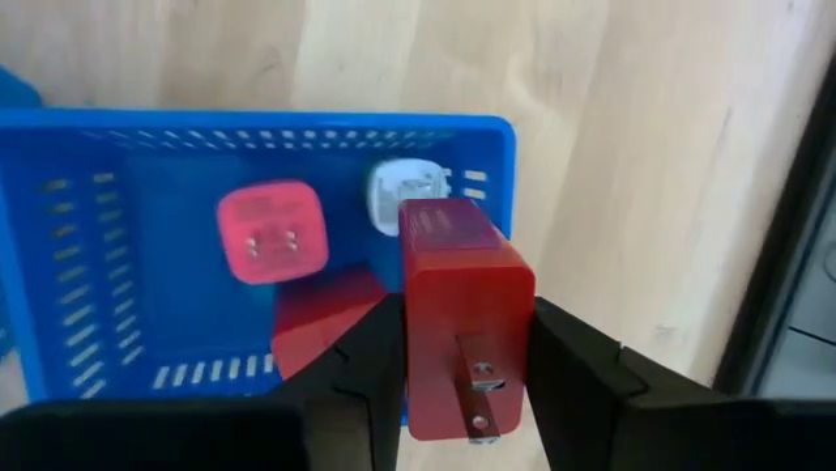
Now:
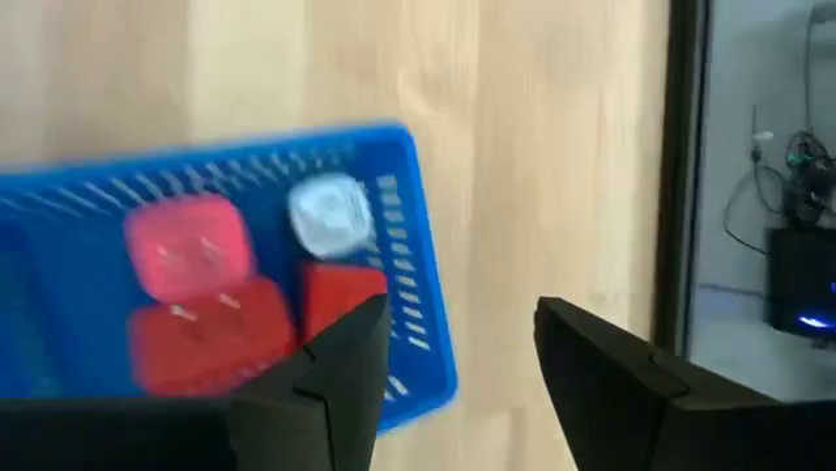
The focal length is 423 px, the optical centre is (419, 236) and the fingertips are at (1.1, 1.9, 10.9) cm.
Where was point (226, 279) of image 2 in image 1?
[303, 270]
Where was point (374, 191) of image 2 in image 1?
[459, 182]
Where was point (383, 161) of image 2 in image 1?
[477, 154]
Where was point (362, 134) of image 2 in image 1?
[463, 125]
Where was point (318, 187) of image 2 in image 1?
[402, 168]
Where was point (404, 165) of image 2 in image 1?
[499, 162]
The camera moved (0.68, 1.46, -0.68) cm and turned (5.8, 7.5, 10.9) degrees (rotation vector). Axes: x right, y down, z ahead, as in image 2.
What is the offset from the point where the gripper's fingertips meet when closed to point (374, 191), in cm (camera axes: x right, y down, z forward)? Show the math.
Same point in image 1: (459, 182)
Lens distortion: small
Corrected for the turn = (459, 182) rotated by (-5.8, -7.5, -10.9) degrees = (397, 224)
Disparity in y = 224 - 191 = 33 px
Pixels from centre = 224 - 236 = -12 px
Depth = (focal length × move down - pixels from centre × move ahead) / disparity = (423 × 1.46 - (-12) × (-0.68)) / 33 = (617.58 - 8.16) / 33 = 609.42 / 33 = 18.5 cm
Right of the camera = (x - centre x) × depth / focal length = (374 - 419) × 18.5 / 423 = -2.0 cm
Down from the camera = (y - centre y) × depth / focal length = (191 - 236) × 18.5 / 423 = -2.0 cm
Offset = (right, down, depth) - fingertips = (-2.0, -2.0, 18.5) - (1.1, 1.9, 10.9) = (-3.1, -3.9, 7.6) cm
Would closing now pinch that exact spot? no
